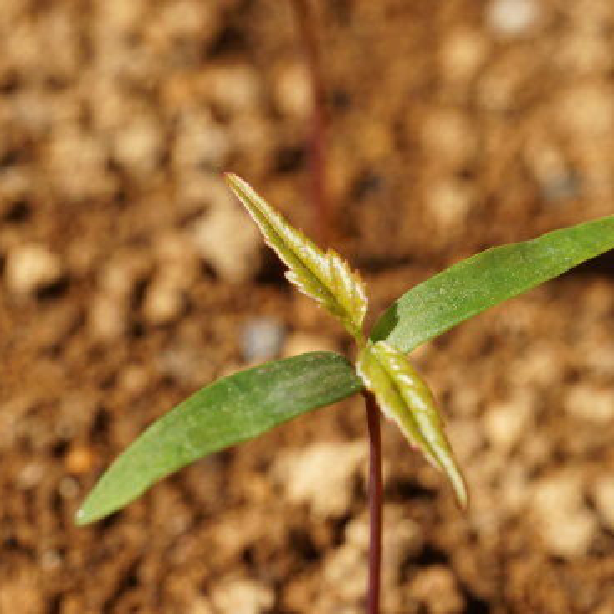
What's nearer the camera in this picture, the green foliage near <373, 360> or the small pebble near <322, 475>?
1) the small pebble
2) the green foliage
Answer: 2) the green foliage
Next: the surface at <594, 353> or the green leaf near <220, 422>, which is closer to the camera?
1) the surface at <594, 353>
2) the green leaf near <220, 422>
Answer: 2) the green leaf near <220, 422>
Give me the range from the camera to the surface at <280, 47>.
1) 8.8 centimetres
2) 16.0 centimetres
3) 29.0 centimetres
4) 52.4 centimetres
Answer: 2) 16.0 centimetres
Has the surface at <209, 295> got more than 8.5 centimetres of space between it and the camera?
1) Yes
2) No
Answer: 1) Yes
If you stretched a string from the small pebble near <322, 475> straight to the surface at <594, 353>, how long would it be?
1) 2.9 centimetres
2) 1.4 centimetres
Answer: 1) 2.9 centimetres
Could you estimate how far the surface at <104, 189> is from the camera?
1) 30.7 centimetres
2) 65.0 centimetres
3) 14.5 centimetres
4) 137.6 centimetres
Answer: 3) 14.5 centimetres
